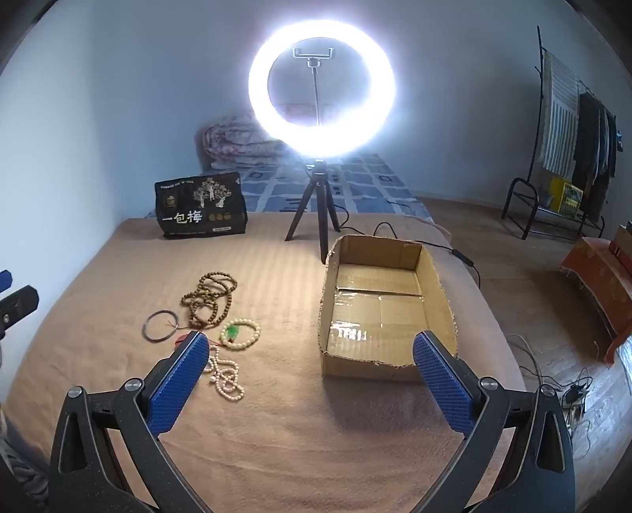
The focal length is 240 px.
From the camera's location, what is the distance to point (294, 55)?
30.7cm

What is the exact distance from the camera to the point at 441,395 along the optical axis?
2.86 inches

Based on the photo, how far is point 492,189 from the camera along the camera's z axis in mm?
1579

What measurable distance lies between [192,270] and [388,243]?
1.307ft

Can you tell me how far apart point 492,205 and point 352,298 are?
206.0cm

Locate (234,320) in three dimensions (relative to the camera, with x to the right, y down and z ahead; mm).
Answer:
(-122, 93, 362)

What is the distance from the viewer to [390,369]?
0.781 ft

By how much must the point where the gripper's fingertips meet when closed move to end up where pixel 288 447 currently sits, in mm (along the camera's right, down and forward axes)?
(-26, 170, 82)

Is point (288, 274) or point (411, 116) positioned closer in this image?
point (288, 274)

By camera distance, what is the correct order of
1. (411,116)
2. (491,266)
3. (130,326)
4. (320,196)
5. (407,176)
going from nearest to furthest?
(130,326) → (320,196) → (491,266) → (411,116) → (407,176)

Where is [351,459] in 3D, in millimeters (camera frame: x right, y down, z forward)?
(44, 216, 198)

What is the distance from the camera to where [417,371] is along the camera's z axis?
23.4 cm

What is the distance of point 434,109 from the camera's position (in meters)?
1.322

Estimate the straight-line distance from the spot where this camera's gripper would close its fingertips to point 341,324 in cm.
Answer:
23.5

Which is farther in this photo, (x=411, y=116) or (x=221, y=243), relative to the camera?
(x=411, y=116)

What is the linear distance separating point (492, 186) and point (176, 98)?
2.284m

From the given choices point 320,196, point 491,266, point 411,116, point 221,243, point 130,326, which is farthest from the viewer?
point 411,116

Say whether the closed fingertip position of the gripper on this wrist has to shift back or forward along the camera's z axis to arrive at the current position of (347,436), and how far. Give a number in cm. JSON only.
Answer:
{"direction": "forward", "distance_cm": 9.2}

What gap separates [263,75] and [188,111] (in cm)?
86.4

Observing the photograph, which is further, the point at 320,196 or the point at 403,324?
the point at 320,196

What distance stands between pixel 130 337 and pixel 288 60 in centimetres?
56.2

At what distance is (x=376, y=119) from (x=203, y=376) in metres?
0.485

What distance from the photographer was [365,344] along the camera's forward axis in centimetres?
32.0

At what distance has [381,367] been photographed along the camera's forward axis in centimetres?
23.7

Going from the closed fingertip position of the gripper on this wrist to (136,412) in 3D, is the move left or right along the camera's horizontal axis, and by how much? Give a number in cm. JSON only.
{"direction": "left", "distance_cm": 5.3}

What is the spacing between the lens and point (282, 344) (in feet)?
1.086

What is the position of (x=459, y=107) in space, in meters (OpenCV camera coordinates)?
(1.085, -1.136, 1.264)
